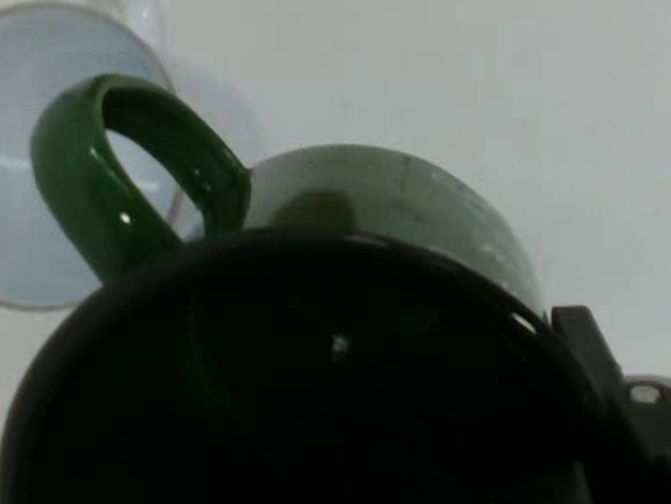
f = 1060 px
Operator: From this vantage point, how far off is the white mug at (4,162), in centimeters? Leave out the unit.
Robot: 38.9
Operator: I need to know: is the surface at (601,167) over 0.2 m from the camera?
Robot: yes
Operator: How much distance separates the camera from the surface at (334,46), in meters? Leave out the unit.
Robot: 0.436
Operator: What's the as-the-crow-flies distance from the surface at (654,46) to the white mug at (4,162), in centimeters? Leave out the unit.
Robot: 24.6
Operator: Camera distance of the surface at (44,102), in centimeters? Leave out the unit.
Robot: 38.9
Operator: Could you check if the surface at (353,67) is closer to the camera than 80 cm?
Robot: yes
